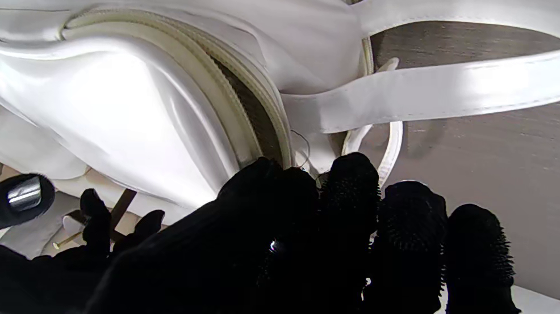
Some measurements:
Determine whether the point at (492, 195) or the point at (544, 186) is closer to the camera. the point at (544, 186)
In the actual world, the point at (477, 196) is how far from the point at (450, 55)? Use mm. about 154 mm
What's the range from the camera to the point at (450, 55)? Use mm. about 150 mm
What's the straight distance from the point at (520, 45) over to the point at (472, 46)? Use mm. about 19 mm
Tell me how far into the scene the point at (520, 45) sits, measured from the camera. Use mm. about 129 mm
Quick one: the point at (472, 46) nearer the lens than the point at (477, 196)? yes
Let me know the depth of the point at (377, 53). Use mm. about 171 mm
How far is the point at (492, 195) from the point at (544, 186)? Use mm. about 41 mm
